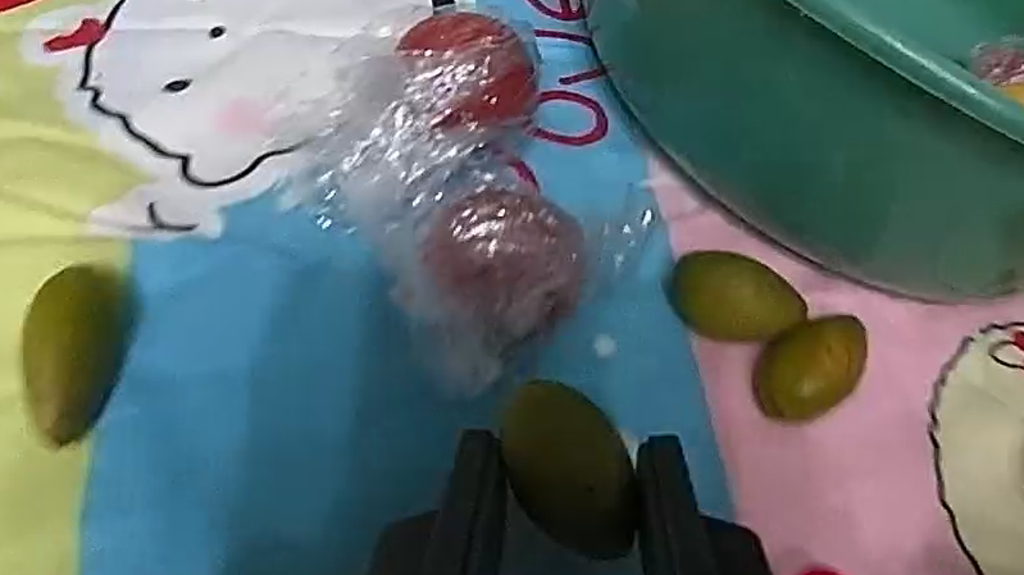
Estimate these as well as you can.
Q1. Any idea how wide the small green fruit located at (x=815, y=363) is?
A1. 1.9 centimeters

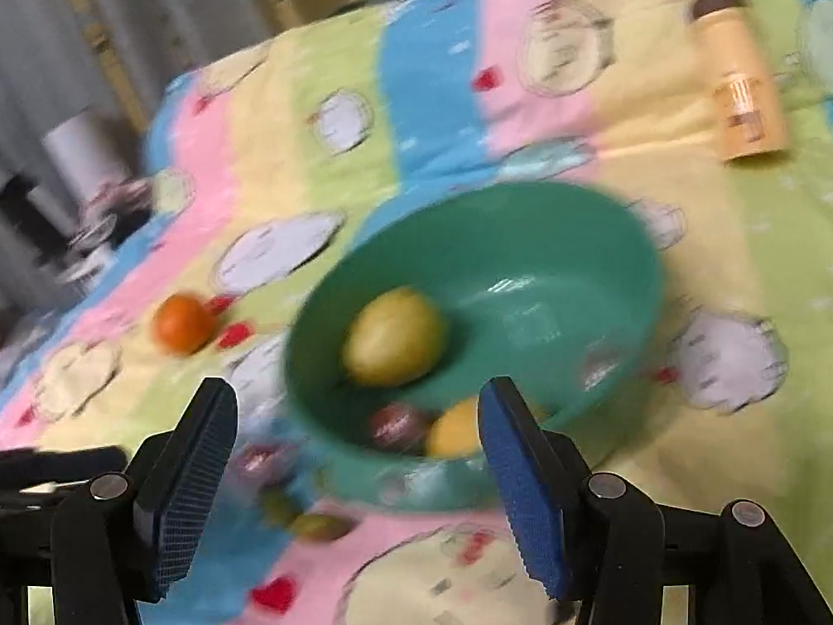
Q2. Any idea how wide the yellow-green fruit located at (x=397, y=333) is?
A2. 6.7 centimeters

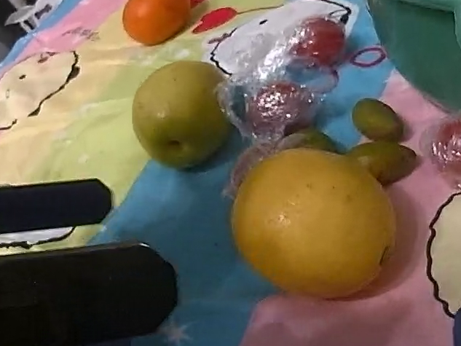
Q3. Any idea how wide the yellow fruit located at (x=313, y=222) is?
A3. 5.7 centimeters

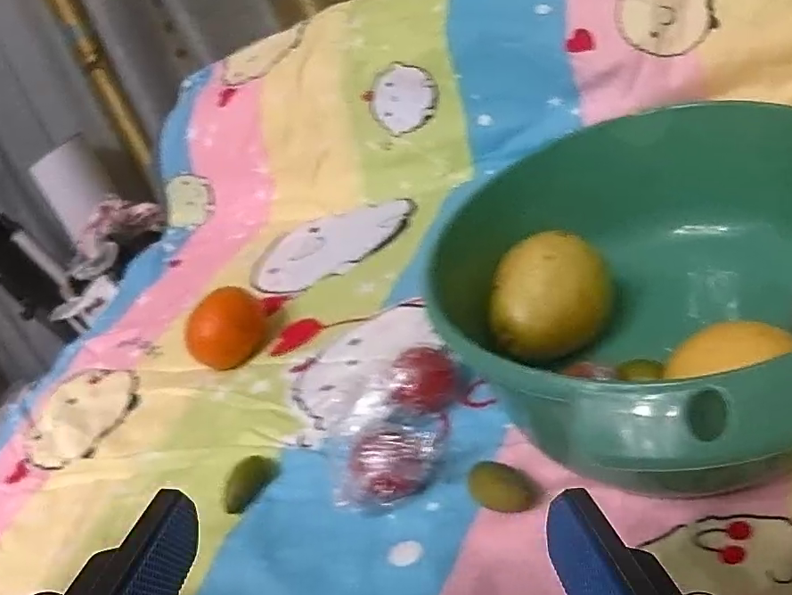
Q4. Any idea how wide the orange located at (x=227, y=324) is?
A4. 6.4 centimeters

